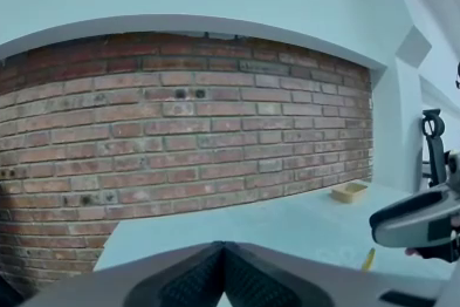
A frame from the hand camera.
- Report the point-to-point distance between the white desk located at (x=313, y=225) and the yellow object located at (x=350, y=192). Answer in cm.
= 25.8
